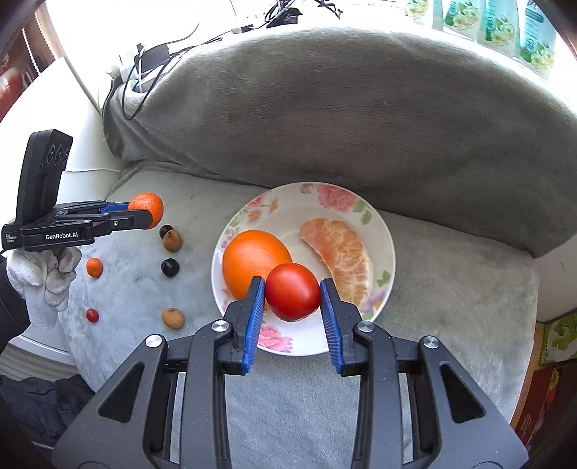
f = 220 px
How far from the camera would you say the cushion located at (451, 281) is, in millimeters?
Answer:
about 180 mm
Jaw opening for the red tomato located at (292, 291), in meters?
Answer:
about 0.029 m
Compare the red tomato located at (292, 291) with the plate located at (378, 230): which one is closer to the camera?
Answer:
the red tomato
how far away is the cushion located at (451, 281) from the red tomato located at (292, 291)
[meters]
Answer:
about 0.181 m
